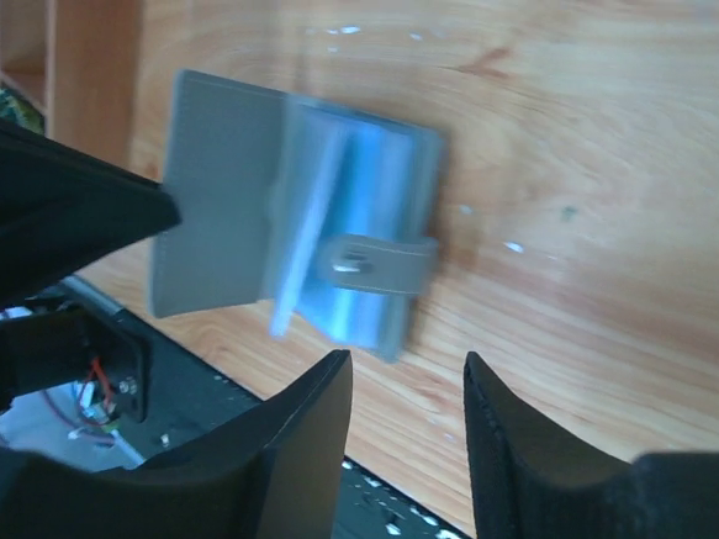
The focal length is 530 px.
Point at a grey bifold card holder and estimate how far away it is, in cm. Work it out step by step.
Location: (300, 185)
Edges: (166, 192), (436, 243)
Size in pixels = sqrt((436 - 166)^2 + (243 - 192)^2) = 275 px
Real size: about 10.9 cm
Depth = focal length * real size / size in pixels = 530 * 10.9 / 275 = 21.0 cm
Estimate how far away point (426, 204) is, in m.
0.22
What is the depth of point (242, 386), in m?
0.34
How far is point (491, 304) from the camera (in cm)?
21.8
